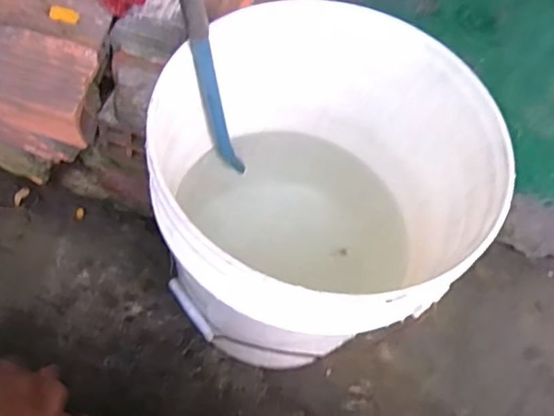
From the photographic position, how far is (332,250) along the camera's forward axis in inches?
28.79

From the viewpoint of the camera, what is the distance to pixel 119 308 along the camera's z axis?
716mm

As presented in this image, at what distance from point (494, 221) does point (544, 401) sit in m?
0.43

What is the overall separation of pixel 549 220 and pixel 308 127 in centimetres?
42.2

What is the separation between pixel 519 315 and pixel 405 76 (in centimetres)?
42.6

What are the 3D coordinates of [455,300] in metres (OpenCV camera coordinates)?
(0.247, 0.128, 0.776)

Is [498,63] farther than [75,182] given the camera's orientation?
Yes

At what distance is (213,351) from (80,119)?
0.35 meters

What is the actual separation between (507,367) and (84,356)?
57.2cm

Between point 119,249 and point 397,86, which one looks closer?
point 397,86

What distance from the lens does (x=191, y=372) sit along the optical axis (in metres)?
0.69

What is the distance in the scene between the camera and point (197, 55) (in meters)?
0.50

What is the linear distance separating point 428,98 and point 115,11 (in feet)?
1.14

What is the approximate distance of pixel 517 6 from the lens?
3.234ft

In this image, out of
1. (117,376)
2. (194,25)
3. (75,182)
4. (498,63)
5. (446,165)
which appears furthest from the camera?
(498,63)

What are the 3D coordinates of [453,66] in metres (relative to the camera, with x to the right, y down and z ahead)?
(0.173, -0.140, 0.543)

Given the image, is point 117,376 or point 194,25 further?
point 117,376

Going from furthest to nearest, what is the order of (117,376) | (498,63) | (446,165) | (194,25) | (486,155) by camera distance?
(498,63)
(117,376)
(446,165)
(486,155)
(194,25)

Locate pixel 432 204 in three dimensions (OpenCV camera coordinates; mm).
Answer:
(170, -4, 606)

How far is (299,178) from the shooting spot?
722 mm

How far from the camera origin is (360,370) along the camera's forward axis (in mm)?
733

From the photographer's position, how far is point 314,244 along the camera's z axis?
735 mm

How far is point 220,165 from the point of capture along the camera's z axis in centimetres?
68.8
